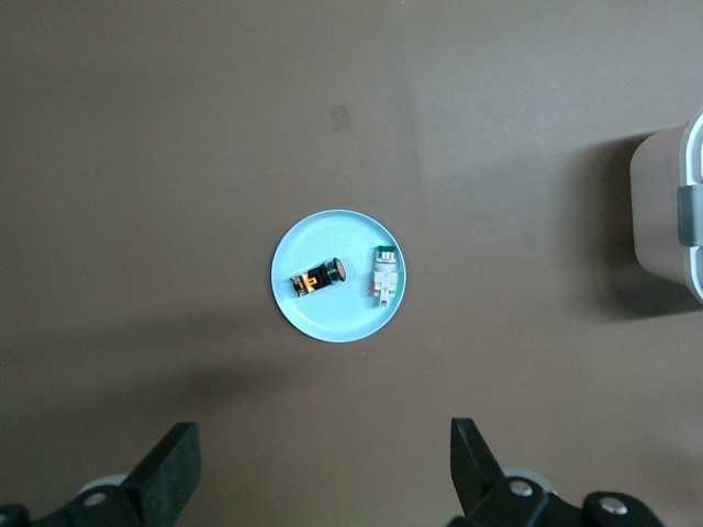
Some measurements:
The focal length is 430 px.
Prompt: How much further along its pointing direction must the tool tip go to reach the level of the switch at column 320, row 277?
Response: About 16.2 inches.

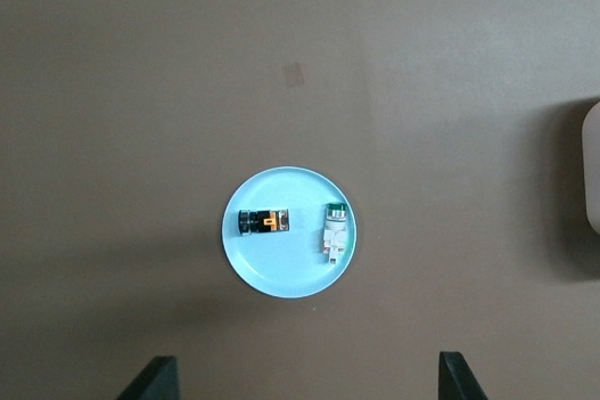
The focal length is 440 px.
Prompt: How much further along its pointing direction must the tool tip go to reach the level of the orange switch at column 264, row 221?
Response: About 17.2 inches.

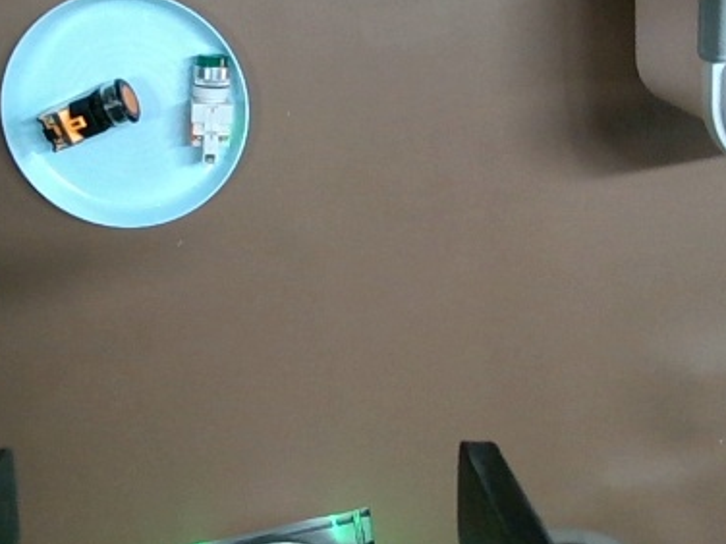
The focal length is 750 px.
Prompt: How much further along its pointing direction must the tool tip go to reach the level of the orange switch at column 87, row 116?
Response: About 15.4 inches.

